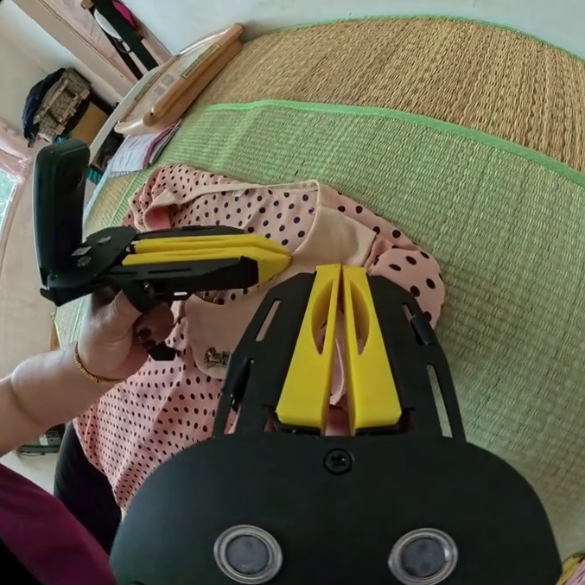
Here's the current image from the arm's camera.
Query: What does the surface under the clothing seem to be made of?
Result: It looks like a mat of woven straw or reed-like fibres.
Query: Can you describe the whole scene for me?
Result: A pink garment with dark polka dots lies on a woven mat in what looks like a room in a home. Two black grippers with yellow fingers are over it, and a person's hand with a bracelet is holding the one on the left. Various belongings can be seen in the background near the wall.
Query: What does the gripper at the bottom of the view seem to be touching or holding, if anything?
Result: Apparently part of the pink fabric
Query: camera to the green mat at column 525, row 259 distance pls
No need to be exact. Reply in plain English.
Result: The distance from the camera to the green mat at column 525, row 259 comes out to 12 cm.
